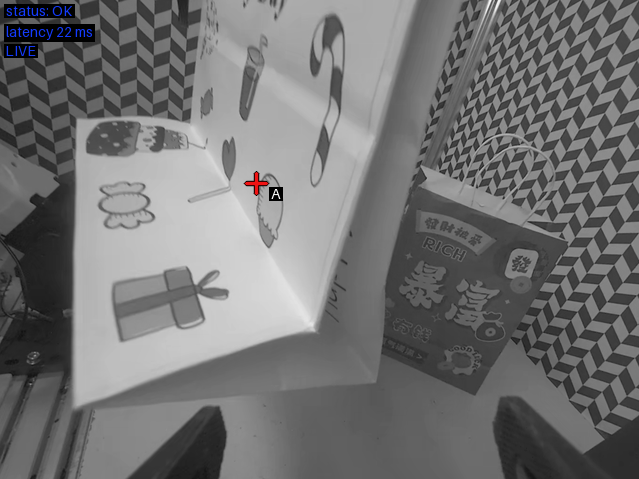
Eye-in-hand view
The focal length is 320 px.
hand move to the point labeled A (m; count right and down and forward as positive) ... (-0.046, -0.039, 0.085)
